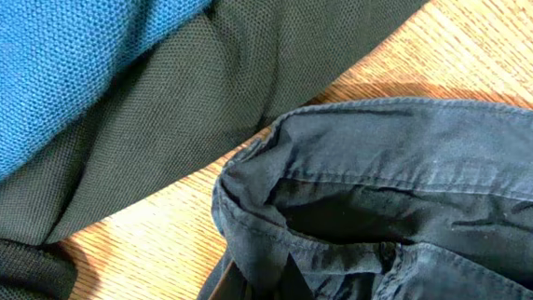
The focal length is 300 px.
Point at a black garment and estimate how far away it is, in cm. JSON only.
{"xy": [260, 52], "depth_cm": 8.4}
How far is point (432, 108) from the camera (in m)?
0.114
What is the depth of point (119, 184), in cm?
10.0
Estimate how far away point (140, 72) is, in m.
0.082
